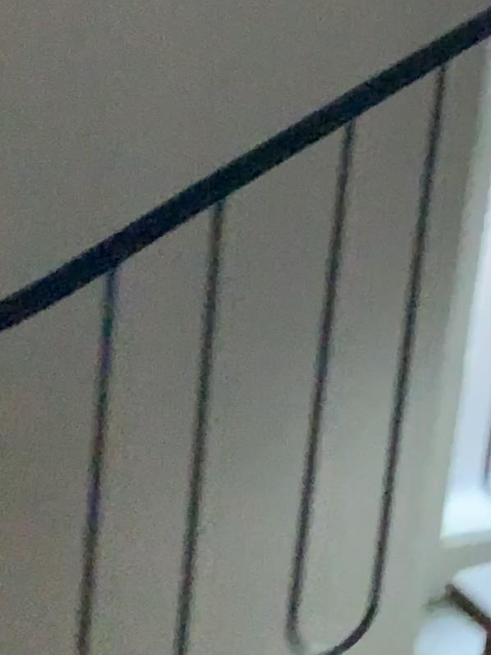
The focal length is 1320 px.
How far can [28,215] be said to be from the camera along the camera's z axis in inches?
73.3

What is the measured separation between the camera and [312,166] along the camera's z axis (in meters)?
1.98

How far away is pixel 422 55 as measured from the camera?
1.69 metres

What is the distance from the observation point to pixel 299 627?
235 cm

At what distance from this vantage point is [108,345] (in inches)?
78.5

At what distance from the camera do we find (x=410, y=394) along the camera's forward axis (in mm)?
2257

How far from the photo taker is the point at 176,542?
7.14ft

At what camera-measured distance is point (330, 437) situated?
2.21m

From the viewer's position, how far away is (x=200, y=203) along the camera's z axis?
189cm
